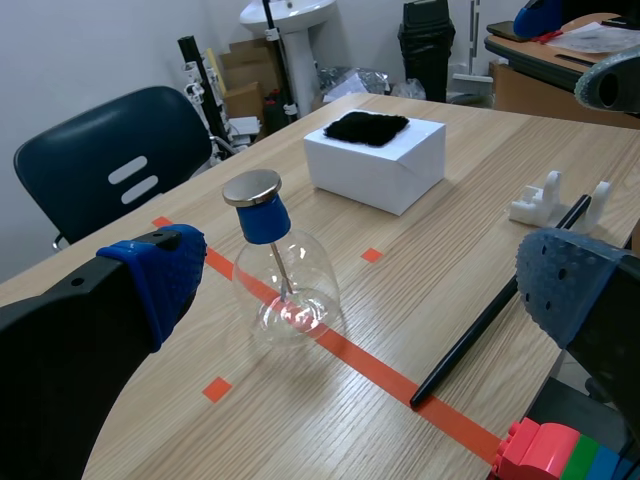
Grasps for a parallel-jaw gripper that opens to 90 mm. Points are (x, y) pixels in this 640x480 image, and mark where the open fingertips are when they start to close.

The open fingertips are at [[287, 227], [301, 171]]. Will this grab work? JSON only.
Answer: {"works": false, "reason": "slips"}

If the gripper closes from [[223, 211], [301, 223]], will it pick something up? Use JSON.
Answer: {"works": true}

